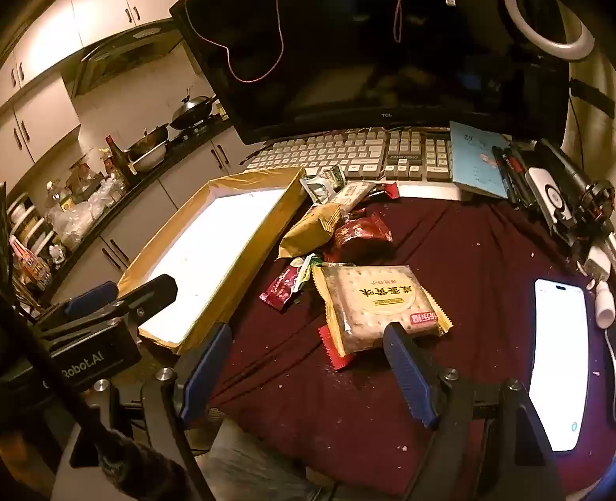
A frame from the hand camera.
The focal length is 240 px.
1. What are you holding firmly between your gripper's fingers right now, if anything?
Nothing
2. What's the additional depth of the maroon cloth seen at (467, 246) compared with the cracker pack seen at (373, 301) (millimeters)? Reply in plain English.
The maroon cloth seen at (467, 246) is 49 millimetres farther back.
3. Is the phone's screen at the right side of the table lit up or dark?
Lit up
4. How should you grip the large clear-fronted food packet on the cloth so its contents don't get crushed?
Gently, with light pressure
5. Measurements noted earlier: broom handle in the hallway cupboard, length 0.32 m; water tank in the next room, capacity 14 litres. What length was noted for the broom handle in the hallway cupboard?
0.32 m
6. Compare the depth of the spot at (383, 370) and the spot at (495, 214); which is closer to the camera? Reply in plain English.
The spot at (383, 370), it seems.
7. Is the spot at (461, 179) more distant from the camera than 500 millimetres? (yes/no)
No.
